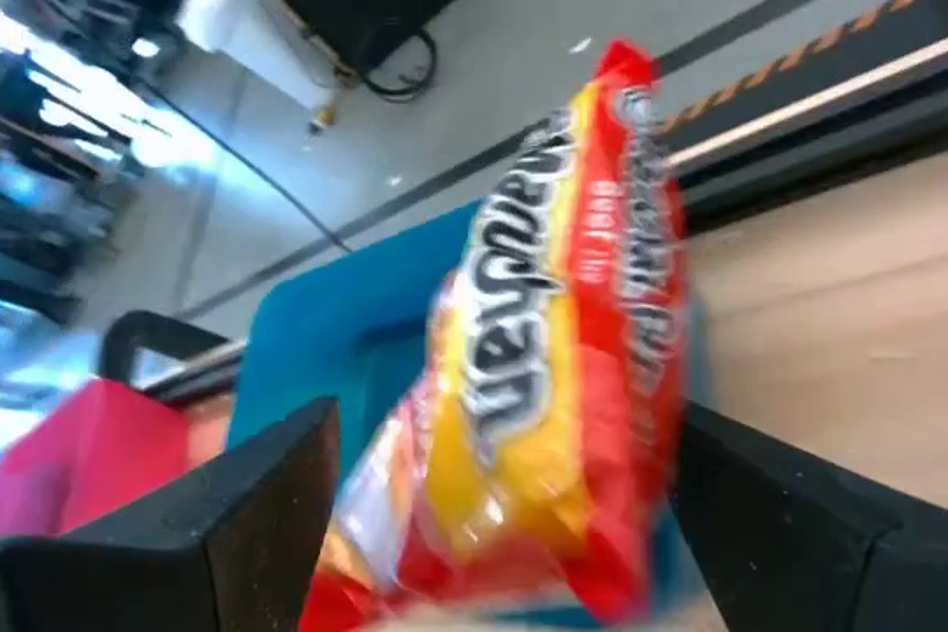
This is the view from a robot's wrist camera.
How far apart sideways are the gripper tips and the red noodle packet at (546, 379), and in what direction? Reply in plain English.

Maybe 4 mm to the right.

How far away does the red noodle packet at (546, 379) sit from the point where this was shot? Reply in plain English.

Roughly 85 mm.

